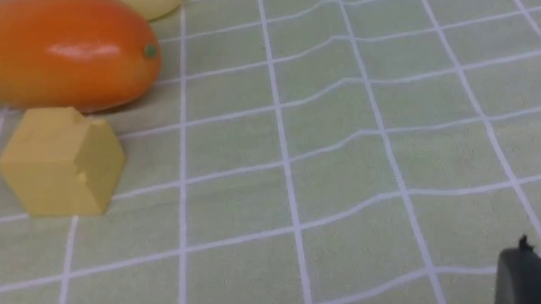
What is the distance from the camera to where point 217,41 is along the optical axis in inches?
15.74

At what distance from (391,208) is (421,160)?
3.1 centimetres

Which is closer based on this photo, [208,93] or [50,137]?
[50,137]

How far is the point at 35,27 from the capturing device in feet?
1.12

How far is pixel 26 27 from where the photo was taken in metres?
0.34

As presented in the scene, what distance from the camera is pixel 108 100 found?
1.133 feet

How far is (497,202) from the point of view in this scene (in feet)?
0.90

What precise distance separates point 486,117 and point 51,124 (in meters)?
0.20

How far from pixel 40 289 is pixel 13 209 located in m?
0.05

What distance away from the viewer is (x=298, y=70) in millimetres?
365

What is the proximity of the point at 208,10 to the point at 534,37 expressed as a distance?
0.642 feet

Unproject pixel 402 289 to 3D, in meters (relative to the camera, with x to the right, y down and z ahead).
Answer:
(0.050, 0.052, 0.256)

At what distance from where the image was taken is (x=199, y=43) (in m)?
0.40

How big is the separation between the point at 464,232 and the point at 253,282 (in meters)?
0.09

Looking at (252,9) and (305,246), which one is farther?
(252,9)

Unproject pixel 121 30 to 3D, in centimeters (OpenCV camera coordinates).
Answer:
(-7.2, -5.9, 33.9)

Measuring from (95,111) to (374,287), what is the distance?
177 millimetres

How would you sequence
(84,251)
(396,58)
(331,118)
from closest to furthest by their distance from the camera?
(84,251), (331,118), (396,58)

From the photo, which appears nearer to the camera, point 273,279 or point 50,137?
point 273,279

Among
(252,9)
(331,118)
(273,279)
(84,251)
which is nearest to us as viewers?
(273,279)

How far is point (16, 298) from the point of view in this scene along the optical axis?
11.54 inches

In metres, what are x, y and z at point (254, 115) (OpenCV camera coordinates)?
(-0.008, -0.018, 0.346)

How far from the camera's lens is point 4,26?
34.9 cm
